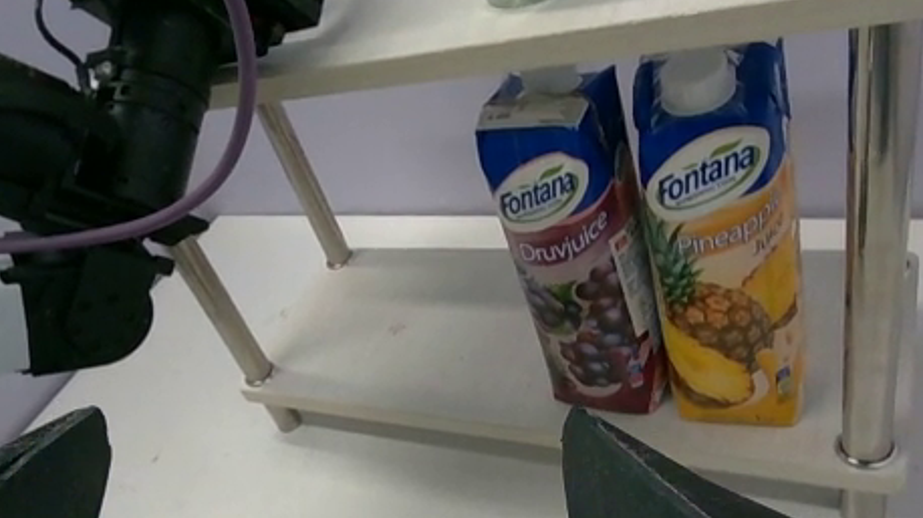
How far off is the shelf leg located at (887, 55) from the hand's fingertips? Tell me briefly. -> Around 11.0 inches, I'd say.
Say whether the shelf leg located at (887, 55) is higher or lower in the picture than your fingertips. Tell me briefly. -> In the picture, the shelf leg located at (887, 55) appears higher than the fingertips.
